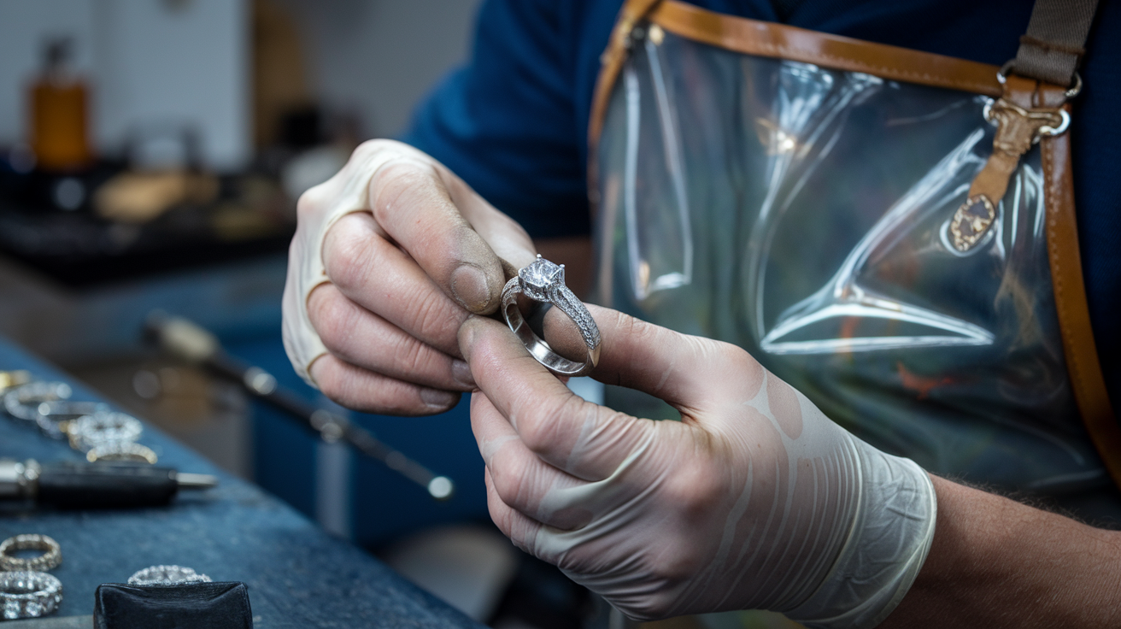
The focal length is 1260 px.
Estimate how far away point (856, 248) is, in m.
0.376
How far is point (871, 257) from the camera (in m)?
0.374
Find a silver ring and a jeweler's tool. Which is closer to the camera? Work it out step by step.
Silver ring: at (560, 297), depth: about 30.9 cm
Jeweler's tool: at (284, 399), depth: about 48.6 cm
Depths: 30.9 < 48.6
Closer to the camera: silver ring
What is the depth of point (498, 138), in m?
0.501
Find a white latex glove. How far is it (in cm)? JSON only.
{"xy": [695, 481], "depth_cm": 29.0}
